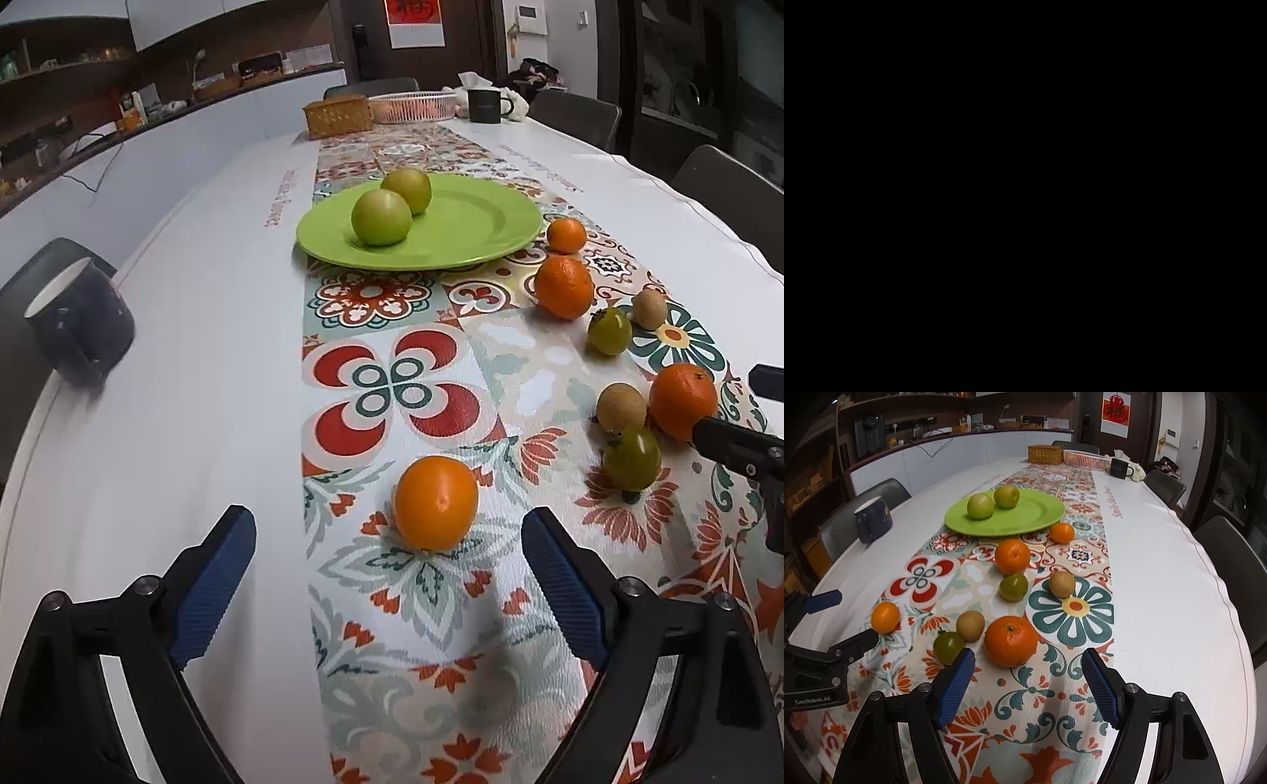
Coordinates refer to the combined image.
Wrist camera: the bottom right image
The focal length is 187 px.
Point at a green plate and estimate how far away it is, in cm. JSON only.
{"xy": [1025, 519], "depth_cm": 29.9}
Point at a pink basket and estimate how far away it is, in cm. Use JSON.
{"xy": [1082, 459], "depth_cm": 68.6}
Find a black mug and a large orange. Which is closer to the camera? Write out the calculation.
Black mug: at (1119, 468), depth ≈ 62.6 cm
Large orange: at (1011, 641), depth ≈ 13.0 cm
Compare the depths: 13.0 < 62.6
Closer: large orange
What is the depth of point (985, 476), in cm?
55.6
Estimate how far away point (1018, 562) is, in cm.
19.5
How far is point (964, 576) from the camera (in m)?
0.217
